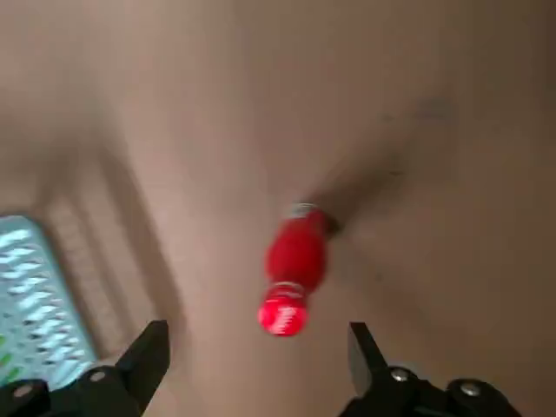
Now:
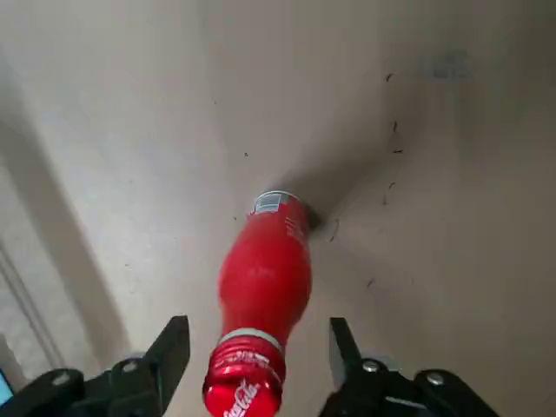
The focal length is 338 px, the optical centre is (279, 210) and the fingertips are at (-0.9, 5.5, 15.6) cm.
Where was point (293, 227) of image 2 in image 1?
[316, 229]
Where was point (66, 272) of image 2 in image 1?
[143, 265]
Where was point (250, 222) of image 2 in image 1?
[286, 225]
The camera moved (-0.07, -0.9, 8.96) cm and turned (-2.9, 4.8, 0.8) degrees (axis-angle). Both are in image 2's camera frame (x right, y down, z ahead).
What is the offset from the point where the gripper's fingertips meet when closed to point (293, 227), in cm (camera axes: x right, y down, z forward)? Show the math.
In image 1: (316, 229)
Lens distortion: small, but there's too little parallax to triangulate reliably
Depth ≈ 21.5 cm
Right of the camera = (x - centre x) × depth / focal length = (293 - 279) × 21.5 / 338 = 0.9 cm
Down from the camera = (y - centre y) × depth / focal length = (227 - 210) × 21.5 / 338 = 1.1 cm
Offset = (right, down, depth) - fingertips = (0.9, 1.1, 21.5) - (-0.9, 5.5, 15.6) = (1.8, -4.4, 5.9) cm
Between the fingers? no
